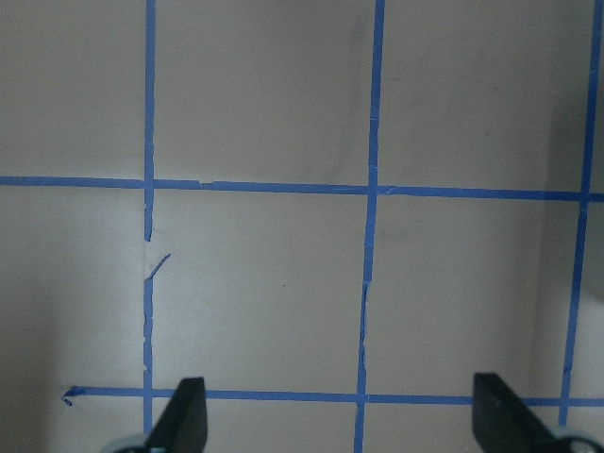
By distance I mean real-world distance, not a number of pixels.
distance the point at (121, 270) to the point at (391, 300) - 0.31 m
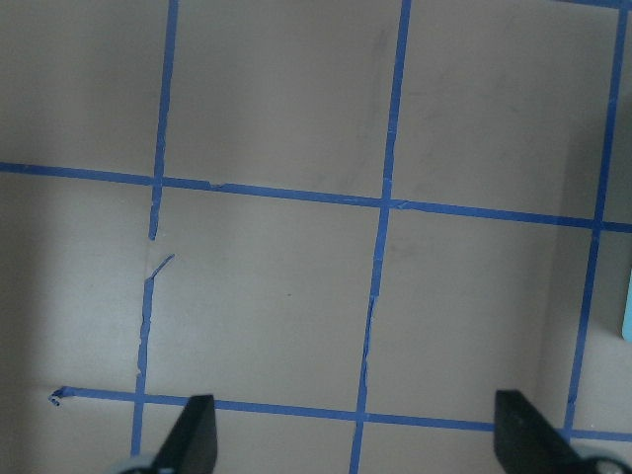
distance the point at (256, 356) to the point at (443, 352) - 0.21 m
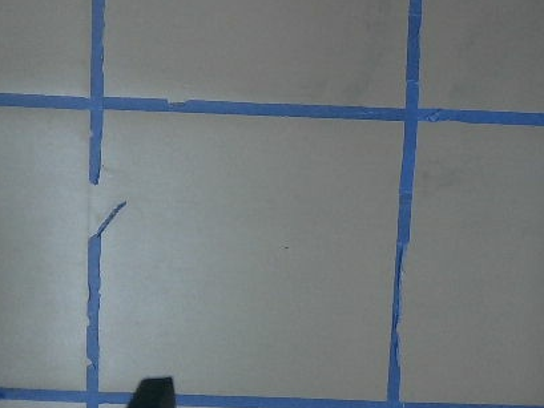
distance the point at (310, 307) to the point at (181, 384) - 0.12 m
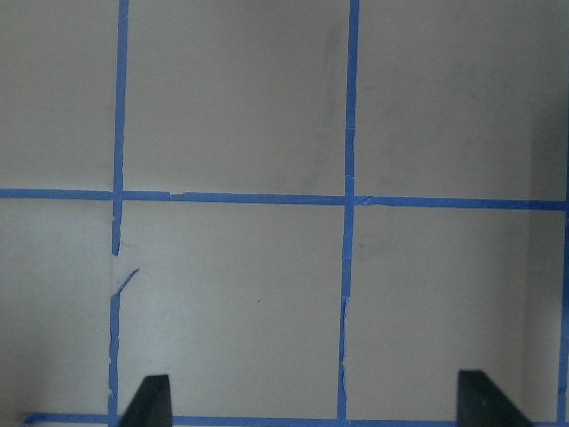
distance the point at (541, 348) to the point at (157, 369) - 0.42 m
